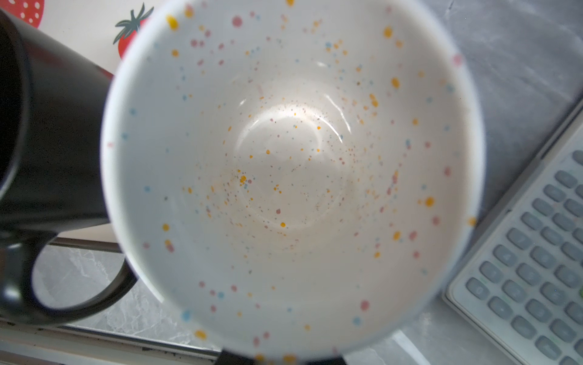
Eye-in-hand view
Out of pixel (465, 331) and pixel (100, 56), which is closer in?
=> Pretty sure it's pixel (465, 331).
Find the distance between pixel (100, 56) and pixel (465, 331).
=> Straight line: 33.3 cm.
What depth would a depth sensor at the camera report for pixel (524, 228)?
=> Maybe 11.4 cm.
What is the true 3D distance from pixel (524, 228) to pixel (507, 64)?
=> ~9.8 cm
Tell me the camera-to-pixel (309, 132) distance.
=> Approximately 12.7 cm.
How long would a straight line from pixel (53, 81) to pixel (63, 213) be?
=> roughly 4.6 cm
